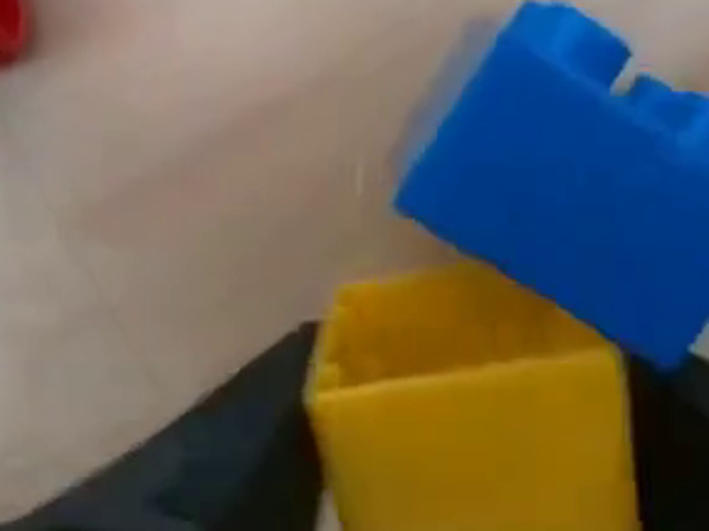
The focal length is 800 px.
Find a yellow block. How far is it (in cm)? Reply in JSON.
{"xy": [468, 408], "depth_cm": 7.8}
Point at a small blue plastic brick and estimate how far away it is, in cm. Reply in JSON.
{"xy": [571, 179], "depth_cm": 7.1}
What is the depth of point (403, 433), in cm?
7.9
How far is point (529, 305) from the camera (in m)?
0.097
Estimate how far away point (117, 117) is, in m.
0.104
